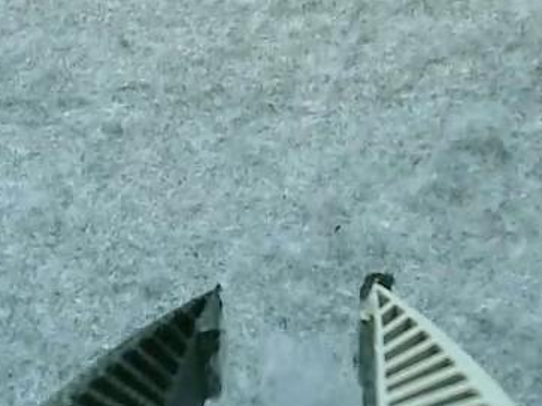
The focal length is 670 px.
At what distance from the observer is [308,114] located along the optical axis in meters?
0.212

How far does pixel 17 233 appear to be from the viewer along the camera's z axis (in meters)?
0.215

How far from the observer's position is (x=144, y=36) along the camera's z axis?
233 millimetres

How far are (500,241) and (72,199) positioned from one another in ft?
0.430

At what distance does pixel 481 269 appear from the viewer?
187 mm

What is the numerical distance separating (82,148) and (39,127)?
19 millimetres

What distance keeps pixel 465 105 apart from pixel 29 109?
144mm

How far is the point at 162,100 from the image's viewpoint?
223mm

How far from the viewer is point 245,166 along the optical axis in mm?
209

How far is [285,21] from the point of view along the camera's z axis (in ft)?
0.738

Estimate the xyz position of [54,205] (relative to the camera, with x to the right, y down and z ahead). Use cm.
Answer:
(-7.1, 0.1, 21.7)

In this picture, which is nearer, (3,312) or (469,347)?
(469,347)

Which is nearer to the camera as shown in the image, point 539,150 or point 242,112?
point 539,150

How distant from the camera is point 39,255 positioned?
211 mm

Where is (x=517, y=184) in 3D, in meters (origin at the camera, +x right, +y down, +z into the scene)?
(0.069, -0.005, 0.194)

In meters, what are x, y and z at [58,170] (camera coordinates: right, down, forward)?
(-0.070, -0.011, 0.221)

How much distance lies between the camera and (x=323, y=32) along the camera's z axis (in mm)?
221

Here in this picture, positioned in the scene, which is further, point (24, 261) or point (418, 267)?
point (24, 261)

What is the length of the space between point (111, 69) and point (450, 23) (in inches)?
4.43

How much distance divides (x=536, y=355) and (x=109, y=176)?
0.136 m

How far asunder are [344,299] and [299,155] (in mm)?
47
